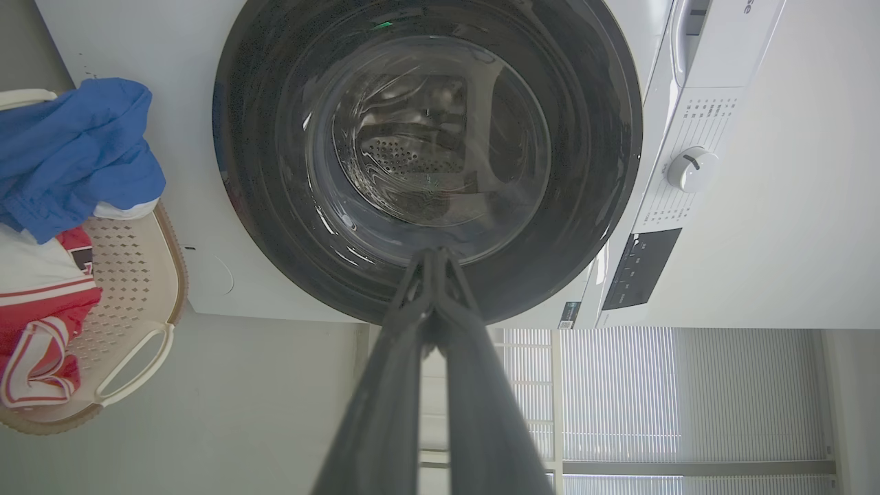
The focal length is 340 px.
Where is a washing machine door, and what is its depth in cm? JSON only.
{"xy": [288, 226], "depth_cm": 44.9}
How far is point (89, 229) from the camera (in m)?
0.414
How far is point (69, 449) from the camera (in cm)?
42.9
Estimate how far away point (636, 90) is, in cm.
34.8
